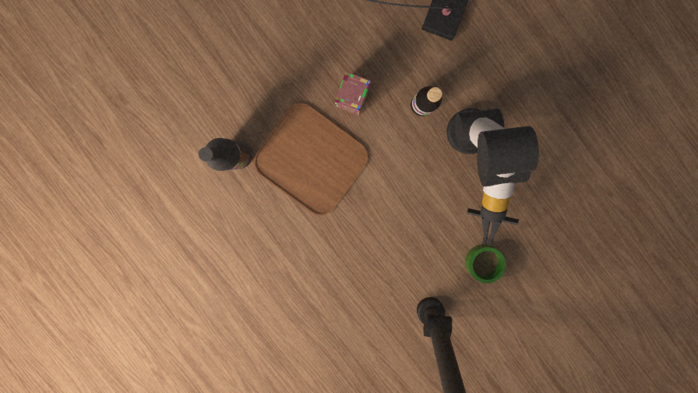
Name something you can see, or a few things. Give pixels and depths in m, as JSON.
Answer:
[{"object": "bottle", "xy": [426, 100], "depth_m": 1.180}, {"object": "tray", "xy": [310, 159], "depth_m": 1.375}, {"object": "box", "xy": [352, 93], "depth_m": 1.237}]

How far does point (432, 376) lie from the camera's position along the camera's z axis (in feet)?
4.65

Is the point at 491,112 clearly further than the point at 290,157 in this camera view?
No

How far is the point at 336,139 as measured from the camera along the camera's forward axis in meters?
1.37

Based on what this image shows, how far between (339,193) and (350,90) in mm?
285

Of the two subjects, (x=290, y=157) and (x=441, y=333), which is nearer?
(x=441, y=333)

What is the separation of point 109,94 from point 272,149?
17.91 inches

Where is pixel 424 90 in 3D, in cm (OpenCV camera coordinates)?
(17.6, -24.7, 120.2)

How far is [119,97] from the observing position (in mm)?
1373

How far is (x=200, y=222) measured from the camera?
1.40m

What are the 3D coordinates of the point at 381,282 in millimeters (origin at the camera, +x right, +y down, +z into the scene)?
(87, 233, 1400)

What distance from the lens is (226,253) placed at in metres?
1.40

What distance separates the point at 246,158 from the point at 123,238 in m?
0.42

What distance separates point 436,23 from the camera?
1.31m

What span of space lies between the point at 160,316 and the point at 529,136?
3.466 ft

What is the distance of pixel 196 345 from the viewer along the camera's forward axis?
56.01 inches

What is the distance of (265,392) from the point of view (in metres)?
1.43

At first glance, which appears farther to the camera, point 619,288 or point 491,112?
point 619,288
